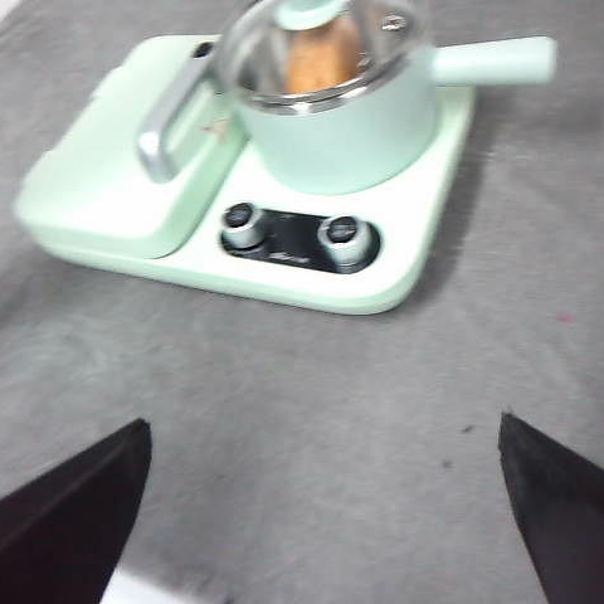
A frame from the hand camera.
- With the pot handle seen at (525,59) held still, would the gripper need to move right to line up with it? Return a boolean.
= true
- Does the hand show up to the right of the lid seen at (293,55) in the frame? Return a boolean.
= true
